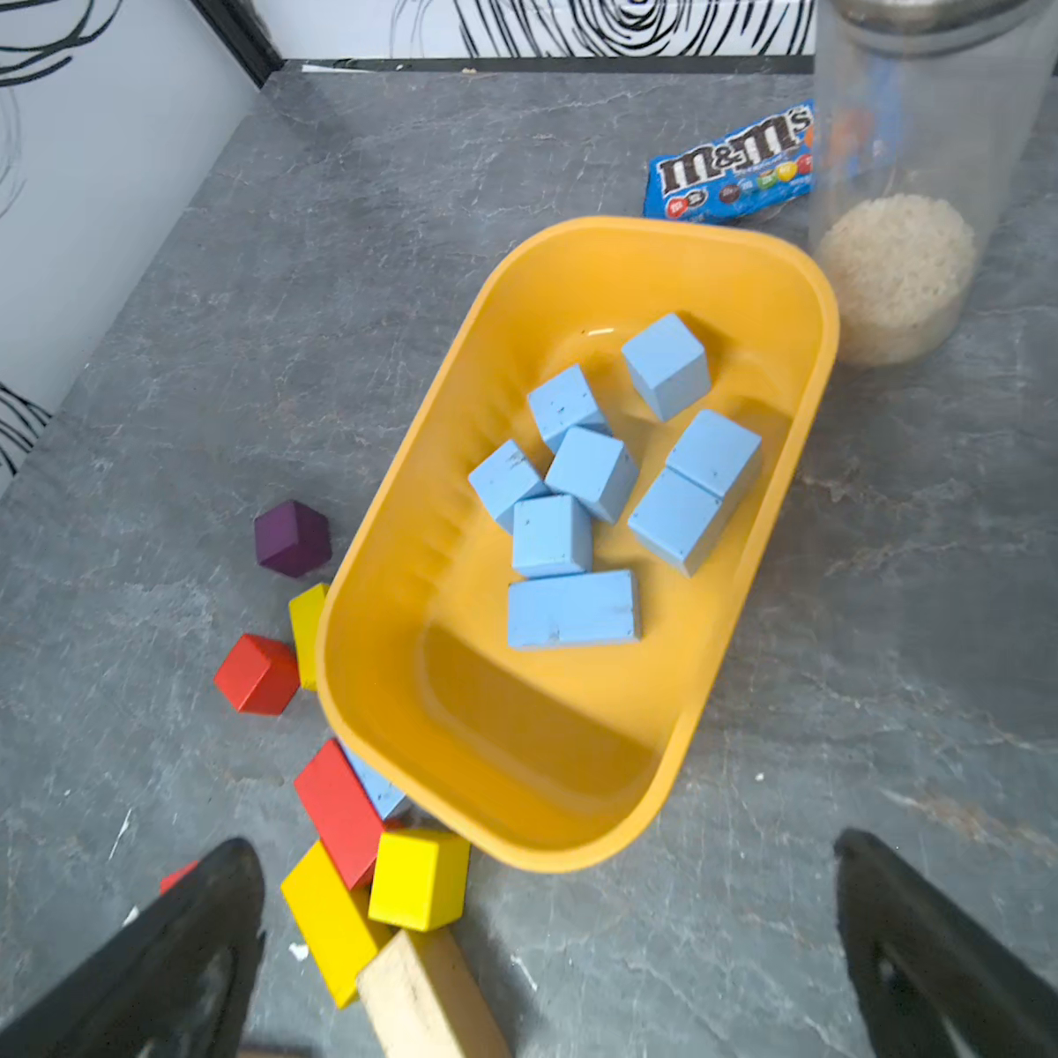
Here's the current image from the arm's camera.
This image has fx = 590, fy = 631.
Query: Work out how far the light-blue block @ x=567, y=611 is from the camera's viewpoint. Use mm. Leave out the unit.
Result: 272
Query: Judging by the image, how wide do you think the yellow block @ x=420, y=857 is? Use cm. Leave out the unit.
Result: 3.8
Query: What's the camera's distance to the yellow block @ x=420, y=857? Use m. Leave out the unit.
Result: 0.246
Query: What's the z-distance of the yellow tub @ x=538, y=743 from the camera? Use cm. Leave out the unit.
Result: 27.2
